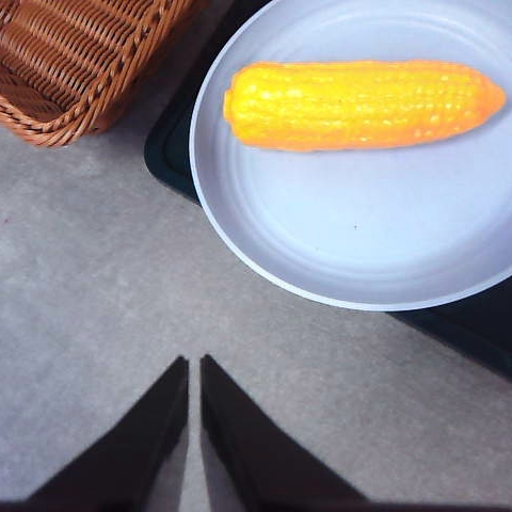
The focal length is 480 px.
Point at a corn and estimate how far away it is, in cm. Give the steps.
Position in the image: (362, 104)
Edge pixels: (364, 61), (366, 147)
Apparent size = √((366 − 364)² + (147 − 61)²) = 86 px
Actual size ≈ 4.5 cm
Distance from the camera = focal length × actual size / apparent size = 480 × 4.5 / 86 = 25.1 cm
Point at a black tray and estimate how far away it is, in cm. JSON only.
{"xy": [483, 325], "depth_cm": 24.3}
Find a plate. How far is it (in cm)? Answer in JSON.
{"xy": [404, 228], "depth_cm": 26.3}
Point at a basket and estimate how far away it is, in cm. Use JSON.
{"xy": [53, 68], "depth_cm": 35.3}
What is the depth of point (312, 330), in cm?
26.8
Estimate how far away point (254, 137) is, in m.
0.28
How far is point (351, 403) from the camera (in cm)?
25.3
